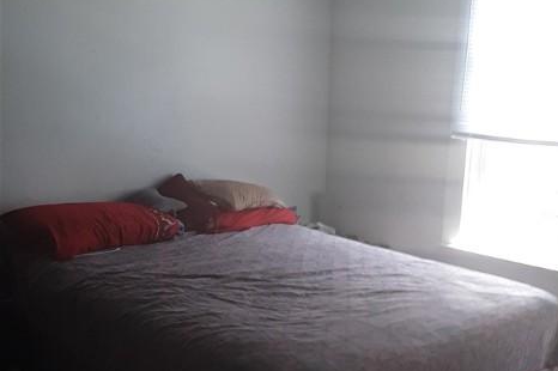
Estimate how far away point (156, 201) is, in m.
3.883
